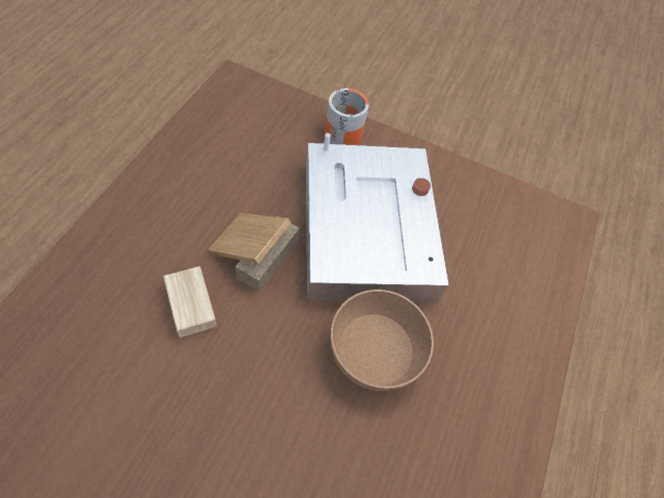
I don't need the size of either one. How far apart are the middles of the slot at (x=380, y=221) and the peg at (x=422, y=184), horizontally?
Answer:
73 mm
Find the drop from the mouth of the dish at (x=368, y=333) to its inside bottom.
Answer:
36 mm
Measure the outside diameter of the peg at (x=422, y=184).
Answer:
21 mm
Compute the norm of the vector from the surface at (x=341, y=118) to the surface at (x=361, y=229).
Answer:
157 mm
